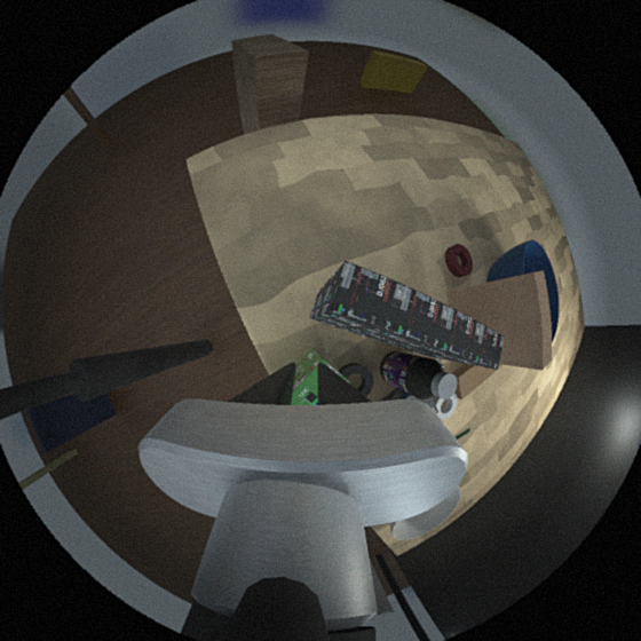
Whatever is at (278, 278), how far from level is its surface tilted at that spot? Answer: 0 degrees
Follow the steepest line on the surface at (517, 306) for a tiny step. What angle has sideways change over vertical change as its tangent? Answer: 0 degrees
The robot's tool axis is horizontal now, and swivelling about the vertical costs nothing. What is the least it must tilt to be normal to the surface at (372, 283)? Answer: 90 degrees
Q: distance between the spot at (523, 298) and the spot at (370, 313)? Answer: 9.2in
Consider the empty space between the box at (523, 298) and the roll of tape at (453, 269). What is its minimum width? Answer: 0.9in
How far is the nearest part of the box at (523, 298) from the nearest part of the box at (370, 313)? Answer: 2.3in
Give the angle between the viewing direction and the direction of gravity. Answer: 9 degrees
